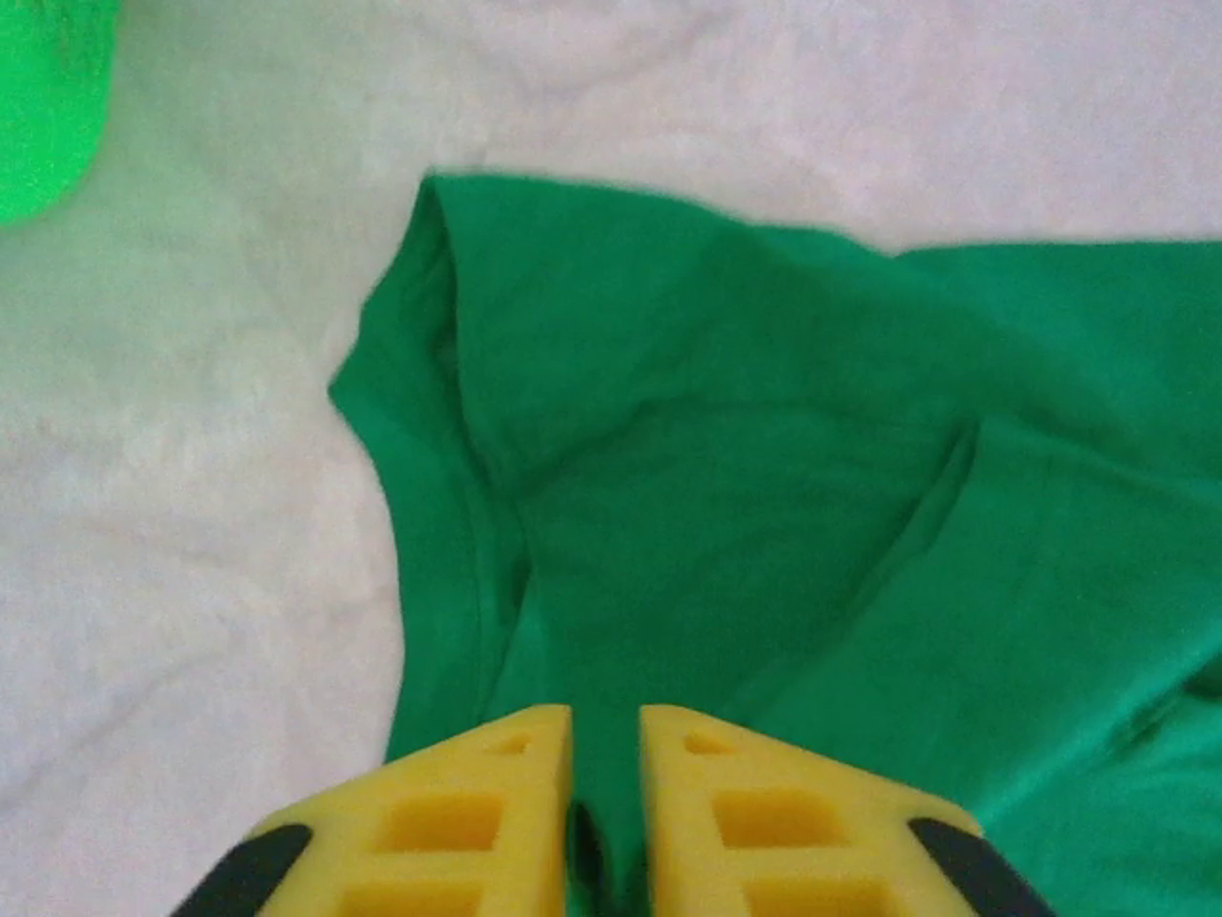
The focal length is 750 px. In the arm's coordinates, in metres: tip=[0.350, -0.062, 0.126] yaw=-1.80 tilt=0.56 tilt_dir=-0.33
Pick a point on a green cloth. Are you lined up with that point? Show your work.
Green cloth: pixel (764, 440)
Going straight down, the gripper lands at: (579, 640)
Gap right in the image ≈ 0.048 m
Gap up in the image ≈ 0.050 m
Image right, in the arm's axes = (cos(yaw), sin(yaw)) = (cos(-1.80), sin(-1.80)) = (-0.227, -0.974)
Image up, in the arm's axes = (-sin(yaw), cos(yaw)) = (0.974, -0.227)
Move = gap right × image right + gap up × image up = 0.048 × (-0.227, -0.974) + 0.050 × (0.974, -0.227) = (0.038, -0.058) m
New position = tip + move = (0.350, -0.062) + (0.038, -0.058) = (0.388, -0.120) m
Distance to move = √(0.038² + (-0.058)²) = 0.069 m
Lined up (within 0.02 m)? 0.069 ≥ 0.02, so no
